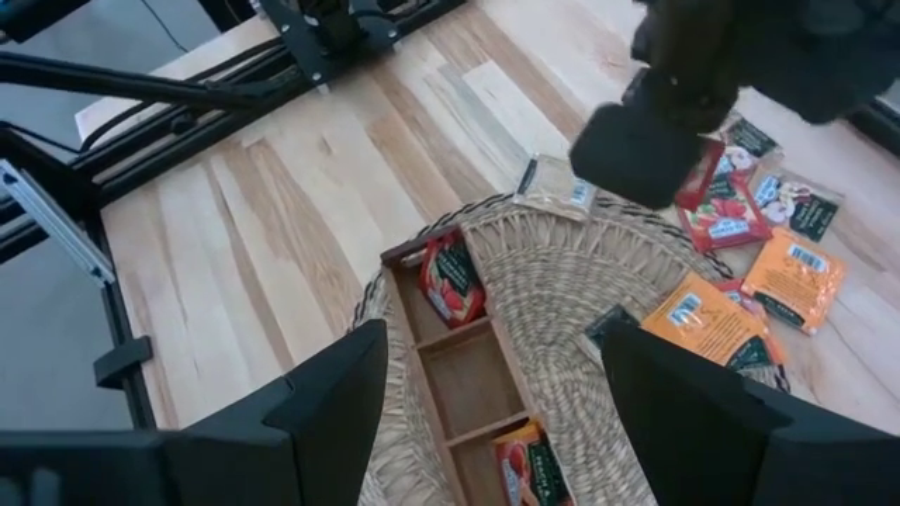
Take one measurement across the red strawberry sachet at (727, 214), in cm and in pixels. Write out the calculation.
Actual size ~ 6.9 cm
Edges: (689, 234), (754, 201)
Size in the image = sqrt((754 - 689)**2 + (234 - 201)**2) = 73 px
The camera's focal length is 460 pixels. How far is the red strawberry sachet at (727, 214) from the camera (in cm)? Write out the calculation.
Depth = focal length * actual size / size in the image = 460 * 6.9 / 73 = 43.5 cm
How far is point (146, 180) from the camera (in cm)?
55.4
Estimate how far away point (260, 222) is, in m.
0.504
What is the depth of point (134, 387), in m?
0.450
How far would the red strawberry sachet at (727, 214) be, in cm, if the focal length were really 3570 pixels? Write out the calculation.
Depth = focal length * actual size / size in the image = 3570 * 6.9 / 73 = 337.4 cm
